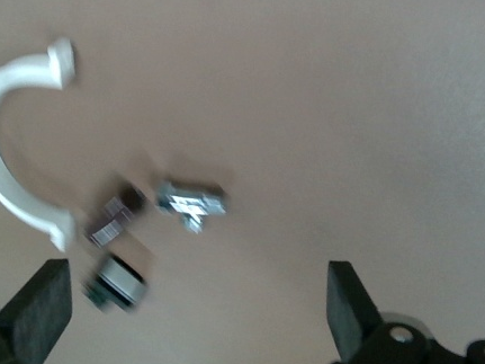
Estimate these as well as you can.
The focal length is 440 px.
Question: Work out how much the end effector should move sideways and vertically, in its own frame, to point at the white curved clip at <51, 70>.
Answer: To center the white curved clip at <51, 70> on the tool axis, the gripper moves 12.9 centimetres left and 8.5 centimetres up.

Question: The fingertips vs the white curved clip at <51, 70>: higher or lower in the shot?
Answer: The fingertips are lower in the shot.

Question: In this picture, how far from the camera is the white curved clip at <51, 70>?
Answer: Measured from the camera, the white curved clip at <51, 70> is 34.6 centimetres away.

